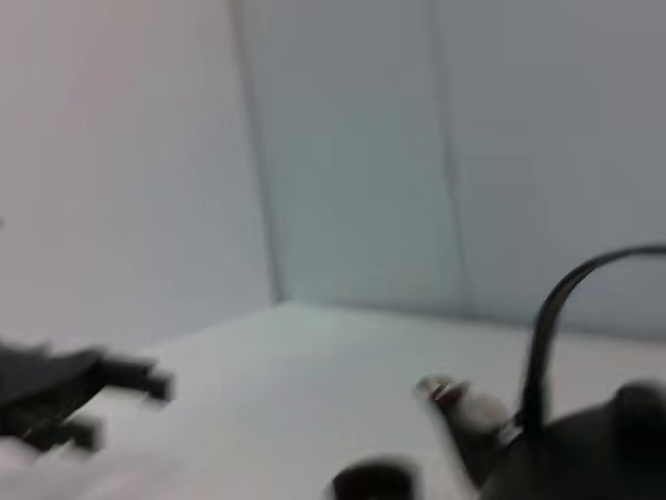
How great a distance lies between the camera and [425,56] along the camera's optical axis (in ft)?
2.35

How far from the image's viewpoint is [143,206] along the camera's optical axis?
0.88 m

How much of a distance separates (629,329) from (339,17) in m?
0.50

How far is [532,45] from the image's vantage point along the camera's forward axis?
2.006 feet

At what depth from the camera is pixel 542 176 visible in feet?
2.08

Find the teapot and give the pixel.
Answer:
(584, 452)

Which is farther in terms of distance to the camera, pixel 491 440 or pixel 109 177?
pixel 109 177

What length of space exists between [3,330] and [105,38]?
39.6 centimetres

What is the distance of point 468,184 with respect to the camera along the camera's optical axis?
0.71 metres

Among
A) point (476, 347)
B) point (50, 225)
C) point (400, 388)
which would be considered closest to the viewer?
point (400, 388)

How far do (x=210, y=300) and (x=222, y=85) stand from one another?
12.79 inches

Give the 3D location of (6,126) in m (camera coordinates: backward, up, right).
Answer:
(-0.767, 0.150, -0.401)

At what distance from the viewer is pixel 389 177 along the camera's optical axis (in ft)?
2.62

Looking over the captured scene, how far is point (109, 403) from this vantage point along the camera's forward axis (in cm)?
67.3

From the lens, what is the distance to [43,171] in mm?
796

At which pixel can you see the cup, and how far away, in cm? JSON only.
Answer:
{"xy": [372, 481], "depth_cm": 37.9}

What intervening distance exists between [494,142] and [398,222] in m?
0.18

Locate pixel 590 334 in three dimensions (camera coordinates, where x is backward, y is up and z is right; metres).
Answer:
(-0.629, -0.083, 0.248)
